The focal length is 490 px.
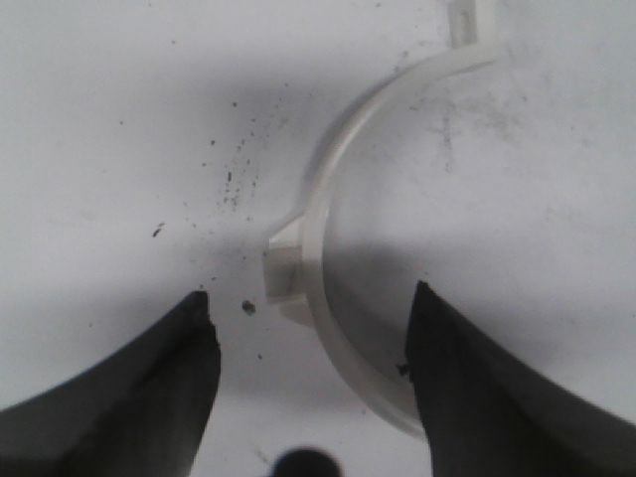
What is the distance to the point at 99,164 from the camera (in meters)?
0.150

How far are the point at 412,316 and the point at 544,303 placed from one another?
68mm

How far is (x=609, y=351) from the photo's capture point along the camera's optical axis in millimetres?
166

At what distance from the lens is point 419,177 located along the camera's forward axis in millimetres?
156

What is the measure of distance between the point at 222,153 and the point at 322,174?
0.032 metres

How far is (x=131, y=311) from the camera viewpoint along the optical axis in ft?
0.511

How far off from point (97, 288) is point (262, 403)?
0.212 ft

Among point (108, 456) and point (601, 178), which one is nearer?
point (108, 456)

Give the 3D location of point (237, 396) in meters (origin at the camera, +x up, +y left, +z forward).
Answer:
(-0.059, 0.027, 0.161)

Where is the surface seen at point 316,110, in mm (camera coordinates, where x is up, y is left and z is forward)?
(33, 1, 151)

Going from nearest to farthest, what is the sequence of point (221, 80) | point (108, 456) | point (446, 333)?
point (108, 456) → point (446, 333) → point (221, 80)

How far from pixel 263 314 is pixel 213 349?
0.156 ft

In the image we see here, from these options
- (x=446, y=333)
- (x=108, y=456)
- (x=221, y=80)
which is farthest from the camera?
(x=221, y=80)

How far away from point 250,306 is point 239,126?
2.26 inches

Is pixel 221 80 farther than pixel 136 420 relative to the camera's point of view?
Yes

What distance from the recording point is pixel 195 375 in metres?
0.100

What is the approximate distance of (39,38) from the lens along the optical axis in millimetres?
145

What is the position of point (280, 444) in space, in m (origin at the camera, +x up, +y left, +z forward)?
(-0.076, 0.013, 0.164)

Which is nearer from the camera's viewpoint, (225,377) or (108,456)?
(108,456)

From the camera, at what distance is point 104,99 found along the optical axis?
14.8cm

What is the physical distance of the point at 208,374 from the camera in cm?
10.8

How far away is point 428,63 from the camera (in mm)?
150

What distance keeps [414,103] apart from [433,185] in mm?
26
